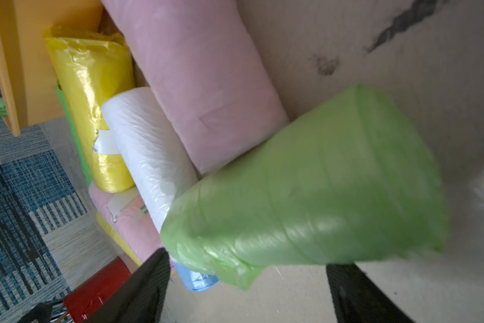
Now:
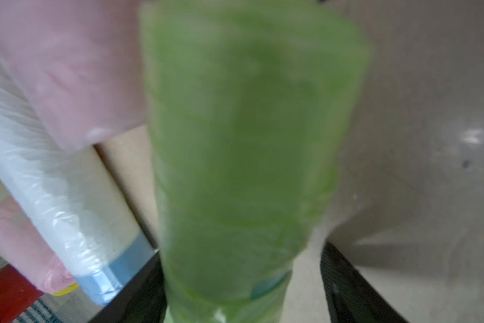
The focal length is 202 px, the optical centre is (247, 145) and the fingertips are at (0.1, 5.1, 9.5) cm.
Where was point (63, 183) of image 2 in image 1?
[172, 186]
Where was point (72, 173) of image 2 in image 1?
[177, 178]
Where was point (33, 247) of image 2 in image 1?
[146, 237]
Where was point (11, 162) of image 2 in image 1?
[143, 168]
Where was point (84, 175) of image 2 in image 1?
[183, 181]
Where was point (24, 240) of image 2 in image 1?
[141, 232]
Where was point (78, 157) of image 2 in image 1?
[182, 167]
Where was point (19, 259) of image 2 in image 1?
[138, 246]
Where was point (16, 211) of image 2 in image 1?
[136, 210]
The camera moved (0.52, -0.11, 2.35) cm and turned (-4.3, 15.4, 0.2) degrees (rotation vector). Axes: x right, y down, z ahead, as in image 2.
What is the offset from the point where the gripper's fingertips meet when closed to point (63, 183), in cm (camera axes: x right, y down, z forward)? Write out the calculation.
In image 1: (172, 186)
Lens distortion: small
With the camera's turn undone = (172, 186) rotated by (4.3, -15.4, -0.2) degrees = (103, 176)
Shift in x = 103 − 63 = 40 px
Pixels from centre = 103 − 247 = -144 px
Depth = (focal length × move right − pixels from centre × move ahead) ÷ shift = (202 × 0.52 − (-144) × 2.35) ÷ 40 = (105.04 − (-338.4)) ÷ 40 = 443.44 ÷ 40 = 11.1 cm
Right of the camera = (x − centre x) × depth ÷ focal length = (63 − 247) × 11.1 ÷ 202 = -10.1 cm
Down from the camera = (y − centre y) × depth ÷ focal length = (183 − 145) × 11.1 ÷ 202 = 2.1 cm
Offset = (right, down, depth) − fingertips = (-10.1, 2.1, 11.1) − (0.1, 5.1, 9.5) = (-10.2, -3.0, 1.6) cm
If I closed now, would that point be between the fingertips? no
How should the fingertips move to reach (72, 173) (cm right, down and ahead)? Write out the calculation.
In image 1: (177, 178)
Lens distortion: small
With the camera's turn undone = (177, 178) rotated by (4.3, -15.4, -0.2) degrees = (109, 167)
Shift in x = 109 − 72 = 37 px
Pixels from centre = 109 − 247 = -138 px
Depth = (focal length × move right − pixels from centre × move ahead) ÷ shift = (202 × 0.52 − (-138) × 2.35) ÷ 37 = (105.04 − (-324.3)) ÷ 37 = 429.34 ÷ 37 = 11.6 cm
Right of the camera = (x − centre x) × depth ÷ focal length = (72 − 247) × 11.6 ÷ 202 = -10.0 cm
Down from the camera = (y − centre y) × depth ÷ focal length = (173 − 145) × 11.6 ÷ 202 = 1.6 cm
Offset = (right, down, depth) − fingertips = (-10.0, 1.6, 11.6) − (0.1, 5.1, 9.5) = (-10.1, -3.5, 2.1) cm
If I closed now, would that point be between the fingertips? no
